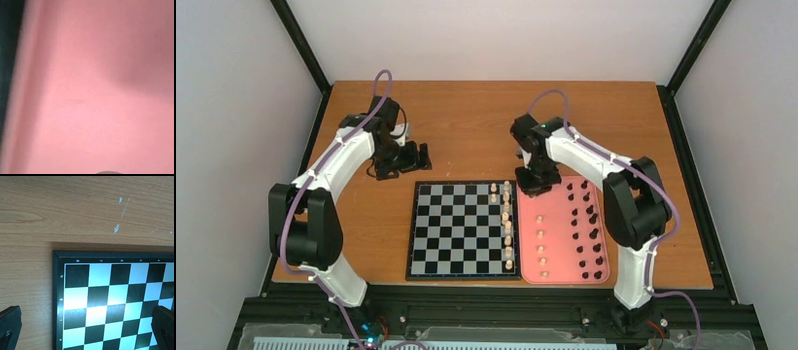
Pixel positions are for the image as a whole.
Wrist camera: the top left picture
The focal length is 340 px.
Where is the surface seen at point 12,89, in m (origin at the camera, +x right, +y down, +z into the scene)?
(-0.027, 0.001, 0.124)

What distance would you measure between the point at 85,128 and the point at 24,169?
3.6 centimetres

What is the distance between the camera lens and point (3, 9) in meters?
0.112

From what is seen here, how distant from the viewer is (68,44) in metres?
0.128

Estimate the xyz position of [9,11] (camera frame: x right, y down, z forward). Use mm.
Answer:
(-25, -25, 112)

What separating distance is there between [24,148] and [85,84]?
4.1 centimetres

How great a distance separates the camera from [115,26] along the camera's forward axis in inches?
4.84

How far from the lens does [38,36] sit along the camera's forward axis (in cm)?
11.9

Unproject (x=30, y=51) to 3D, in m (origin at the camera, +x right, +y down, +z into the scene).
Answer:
(-0.019, -0.012, 0.119)

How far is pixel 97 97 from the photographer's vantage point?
5.34 inches

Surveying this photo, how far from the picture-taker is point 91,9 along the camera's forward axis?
122 mm

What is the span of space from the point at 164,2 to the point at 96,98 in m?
0.046

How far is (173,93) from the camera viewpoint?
0.131 m

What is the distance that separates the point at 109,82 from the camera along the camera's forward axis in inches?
5.20

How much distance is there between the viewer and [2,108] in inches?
5.04
